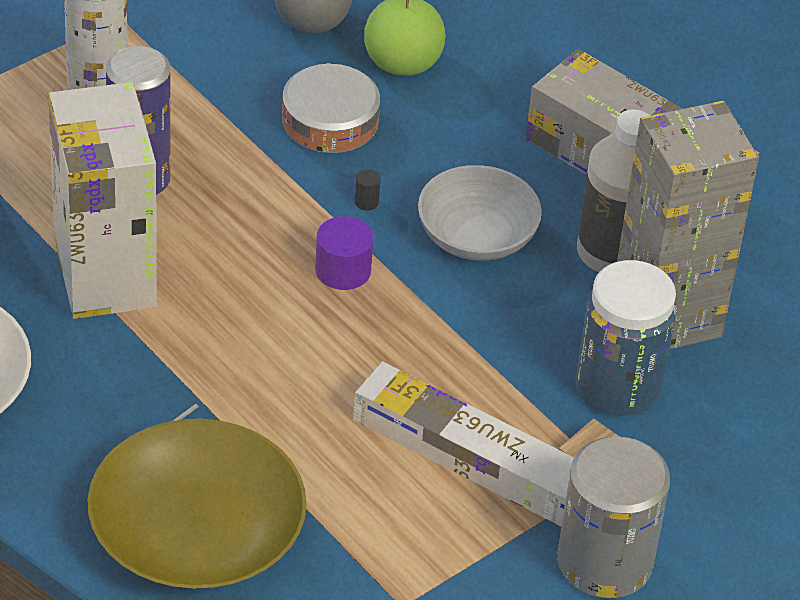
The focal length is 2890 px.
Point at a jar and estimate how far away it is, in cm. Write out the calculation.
Position in the image: (626, 338)
Opposite edges: (613, 414), (639, 261)
Apparent span = √((639 - 613)² + (414 - 261)²) = 155 px
Actual span ≈ 12.9 cm
Distance = focal length · actual span / apparent span = 2890 · 12.9 / 155 = 240.5 cm
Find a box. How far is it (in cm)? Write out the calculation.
Position in the image: (465, 440)
Opposite edges: (360, 387), (566, 491)
Apparent span = √((566 - 360)² + (491 - 387)²) = 231 px
Actual span ≈ 18.7 cm
Distance = focal length · actual span / apparent span = 2890 · 18.7 / 231 = 234.0 cm
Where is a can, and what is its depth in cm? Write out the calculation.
Position in the image: (613, 516)
Opposite edges: (564, 508), (660, 526)
Apparent span = √((660 - 564)² + (526 - 508)²) = 98 px
Actual span ≈ 7.3 cm
Distance = focal length · actual span / apparent span = 2890 · 7.3 / 98 = 215.3 cm
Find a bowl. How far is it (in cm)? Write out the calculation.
Position in the image: (479, 212)
Opposite edges: (419, 213), (541, 213)
Apparent span = 541 - 419 = 122 px
Actual span ≈ 10.3 cm
Distance = focal length · actual span / apparent span = 2890 · 10.3 / 122 = 244.0 cm
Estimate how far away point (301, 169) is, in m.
2.499
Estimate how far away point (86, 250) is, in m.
2.308
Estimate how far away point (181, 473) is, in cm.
225.1
